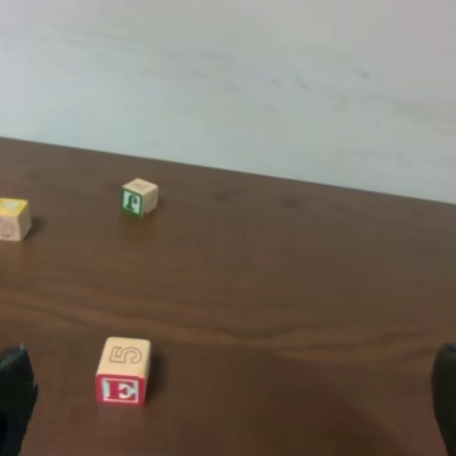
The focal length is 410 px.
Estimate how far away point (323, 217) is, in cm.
54.1
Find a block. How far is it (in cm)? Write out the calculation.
Position in the image: (122, 374)
Endpoints: (119, 403), (126, 338)
Span in the image = √((126 - 119)² + (403 - 338)²) = 65 px
Real span ≈ 4.1 cm
Distance = focal length × real span / span in the image = 410 × 4.1 / 65 = 25.9 cm
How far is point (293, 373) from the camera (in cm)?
31.2
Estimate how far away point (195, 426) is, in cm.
26.4
